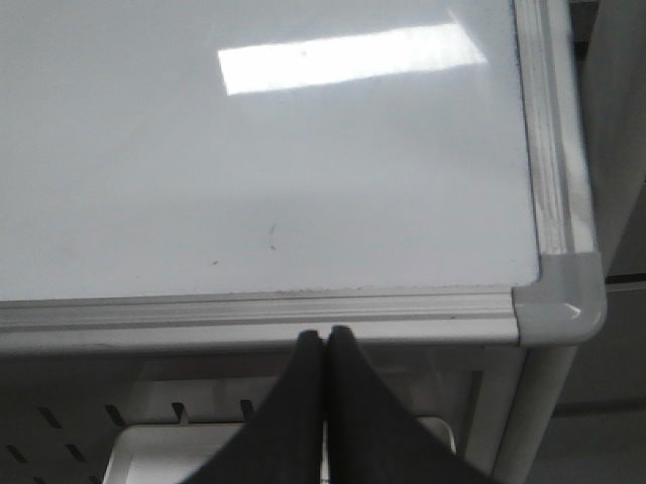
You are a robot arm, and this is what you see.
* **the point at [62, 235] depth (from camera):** 20 centimetres
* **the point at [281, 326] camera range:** 18 centimetres
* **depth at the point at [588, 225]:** 18 centimetres
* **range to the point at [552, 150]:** 19 centimetres
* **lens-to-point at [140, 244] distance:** 19 centimetres
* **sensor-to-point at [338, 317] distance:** 17 centimetres
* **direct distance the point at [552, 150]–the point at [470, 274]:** 6 centimetres
